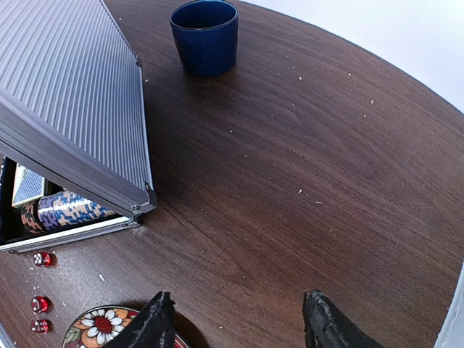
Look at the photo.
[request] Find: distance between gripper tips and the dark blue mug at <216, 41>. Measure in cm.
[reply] 28.1 cm
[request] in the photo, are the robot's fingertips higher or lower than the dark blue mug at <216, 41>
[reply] lower
